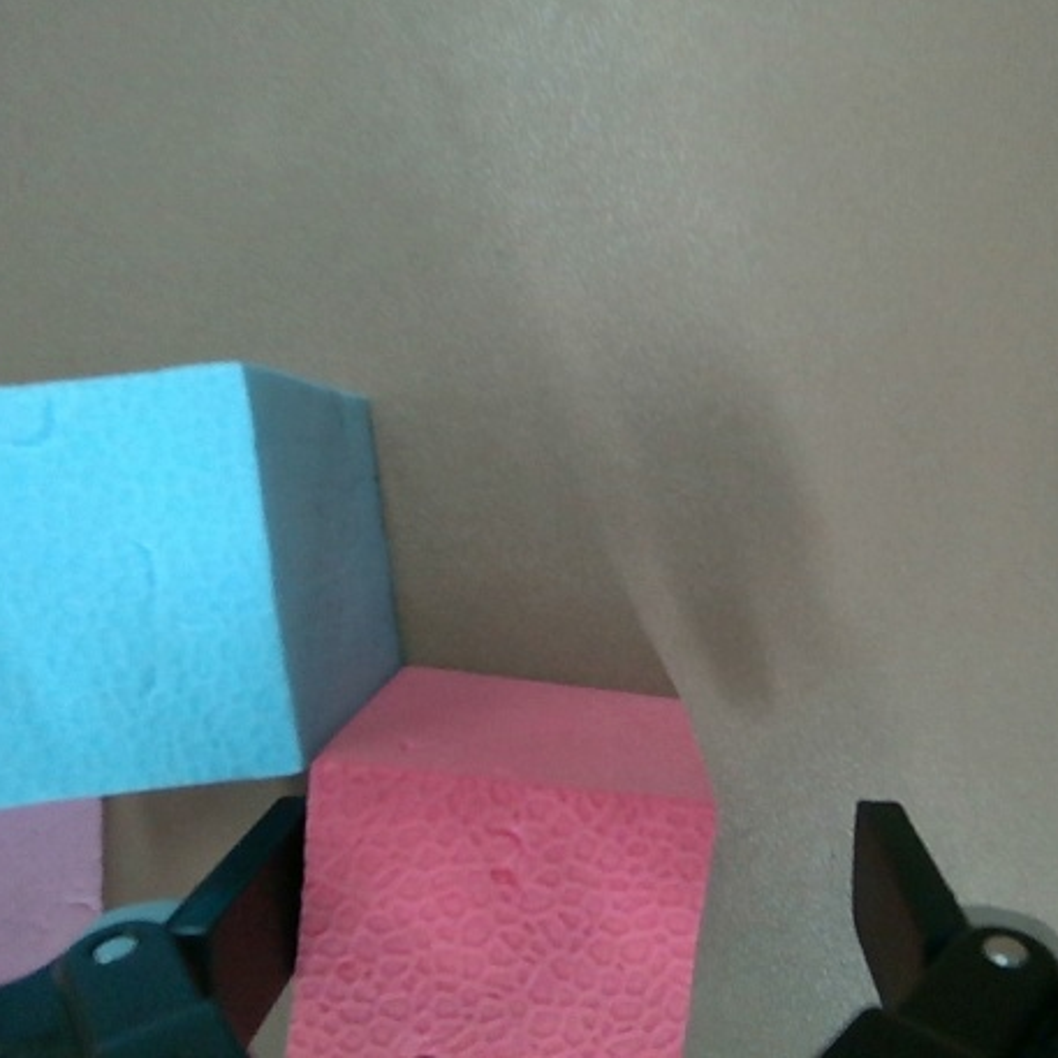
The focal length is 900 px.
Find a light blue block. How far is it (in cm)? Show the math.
Pixel: (147, 577)
Opposite edges: (108, 378), (155, 787)
Span in pixels = √((155 - 108)² + (787 - 378)²) = 412 px
Real span ≈ 5.9 cm
Distance from the camera = focal length × real span / span in pixels = 900 × 5.9 / 412 = 12.9 cm
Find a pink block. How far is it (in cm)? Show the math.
Pixel: (512, 832)
Opposite edges: (309, 859), (703, 890)
Span in pixels = √((703 - 309)² + (890 - 859)²) = 395 px
Real span ≈ 5.8 cm
Distance from the camera = focal length × real span / span in pixels = 900 × 5.8 / 395 = 13.2 cm
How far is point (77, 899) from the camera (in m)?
0.176
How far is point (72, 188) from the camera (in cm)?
18.2
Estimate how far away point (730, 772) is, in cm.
19.2
